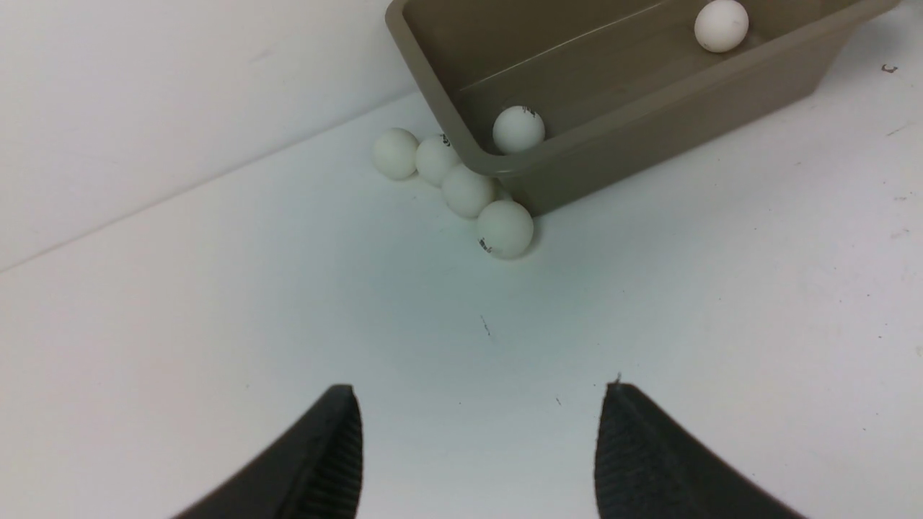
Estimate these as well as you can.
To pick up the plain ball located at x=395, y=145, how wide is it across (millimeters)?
about 33 mm
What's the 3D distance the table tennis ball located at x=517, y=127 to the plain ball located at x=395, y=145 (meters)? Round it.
about 0.10 m
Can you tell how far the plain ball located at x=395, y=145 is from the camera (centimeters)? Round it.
about 51 cm
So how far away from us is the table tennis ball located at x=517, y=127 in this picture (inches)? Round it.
about 18 in
